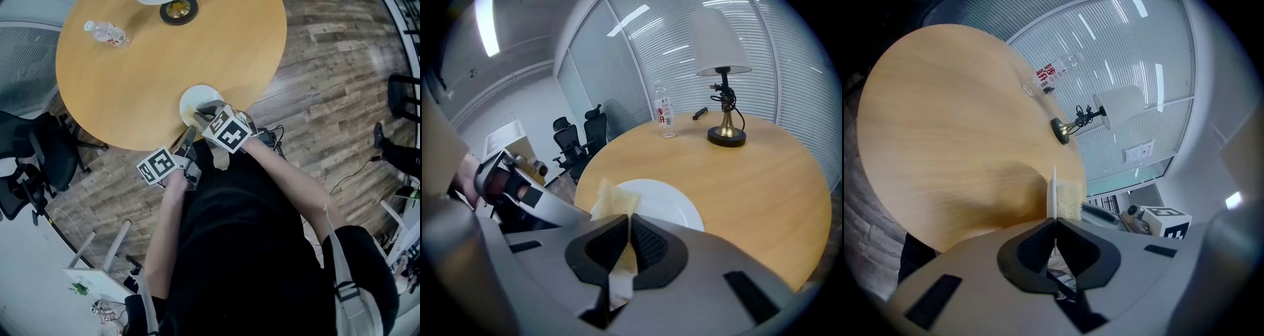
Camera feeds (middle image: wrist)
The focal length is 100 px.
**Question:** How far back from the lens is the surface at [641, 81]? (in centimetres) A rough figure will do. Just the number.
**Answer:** 80

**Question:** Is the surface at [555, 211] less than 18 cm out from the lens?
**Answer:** yes

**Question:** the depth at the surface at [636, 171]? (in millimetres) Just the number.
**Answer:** 286

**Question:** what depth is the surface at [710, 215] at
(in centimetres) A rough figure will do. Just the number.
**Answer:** 12

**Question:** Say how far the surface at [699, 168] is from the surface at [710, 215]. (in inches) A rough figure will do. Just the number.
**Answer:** 5

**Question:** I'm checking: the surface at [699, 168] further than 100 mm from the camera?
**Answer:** yes

